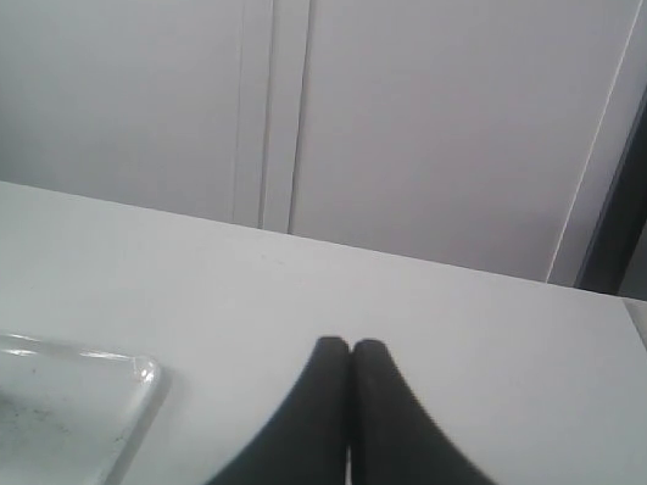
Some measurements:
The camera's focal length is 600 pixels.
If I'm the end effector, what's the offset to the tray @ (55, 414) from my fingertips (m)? left by 0.231, down by 0.239, forward by 0.300
